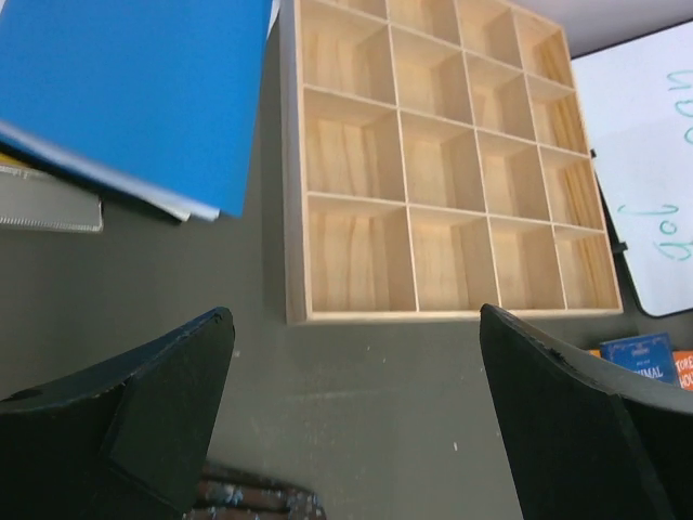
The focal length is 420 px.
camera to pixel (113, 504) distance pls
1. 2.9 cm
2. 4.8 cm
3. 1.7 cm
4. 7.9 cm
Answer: 4
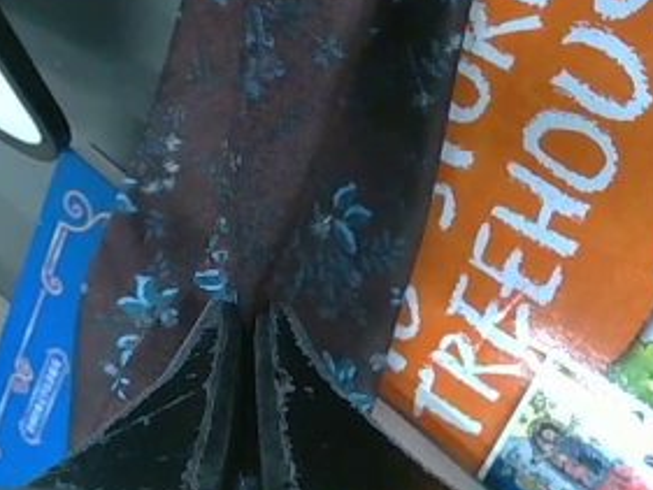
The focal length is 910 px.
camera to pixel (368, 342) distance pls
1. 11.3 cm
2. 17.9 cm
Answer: 2
